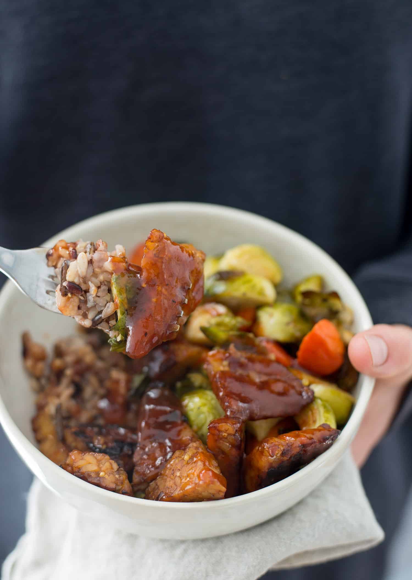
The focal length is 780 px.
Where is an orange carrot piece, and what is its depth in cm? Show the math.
Pixel: (321, 349)
Opposite edges: (316, 374), (328, 320)
Size in pixels = √((328 − 316)² + (374 − 320)²) = 55 px
Physical size ≈ 2.3 cm
Distance = focal length × physical size ÷ size in pixels = 780 × 2.3 ÷ 55 = 32.6 cm
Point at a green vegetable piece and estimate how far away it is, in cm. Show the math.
Pixel: (239, 290)
Opposite edges: (204, 286), (275, 293)
Size in pixels = √((275 − 204)² + (293 − 286)²) = 71 px
Physical size ≈ 3.1 cm
Distance = focal length × physical size ÷ size in pixels = 780 × 3.1 ÷ 71 = 34.1 cm
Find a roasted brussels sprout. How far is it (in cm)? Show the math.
Pixel: (122, 300)
Opposite edges: (117, 352), (124, 271)
Size in pixels = √((124 − 117)² + (352 − 271)²) = 81 px
Physical size ≈ 2.9 cm
Distance = focal length × physical size ÷ size in pixels = 780 × 2.9 ÷ 81 = 27.9 cm
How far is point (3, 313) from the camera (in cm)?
32.3
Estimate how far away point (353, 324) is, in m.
0.339
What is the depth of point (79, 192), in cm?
41.5
